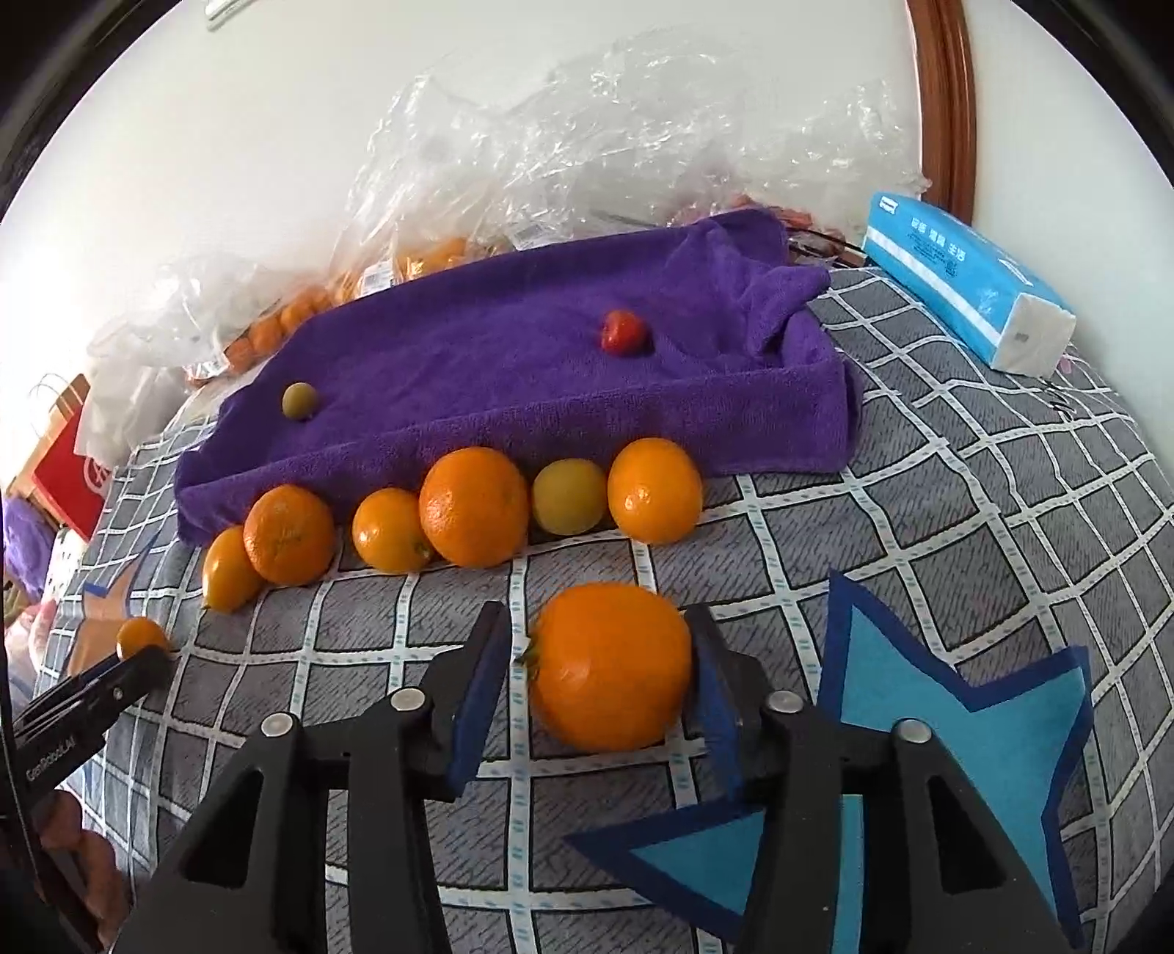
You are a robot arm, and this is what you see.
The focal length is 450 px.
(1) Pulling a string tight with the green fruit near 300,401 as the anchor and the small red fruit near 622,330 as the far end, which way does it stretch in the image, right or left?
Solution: Right
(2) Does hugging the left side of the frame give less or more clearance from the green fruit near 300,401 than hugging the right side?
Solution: Less
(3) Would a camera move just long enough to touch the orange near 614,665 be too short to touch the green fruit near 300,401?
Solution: Yes
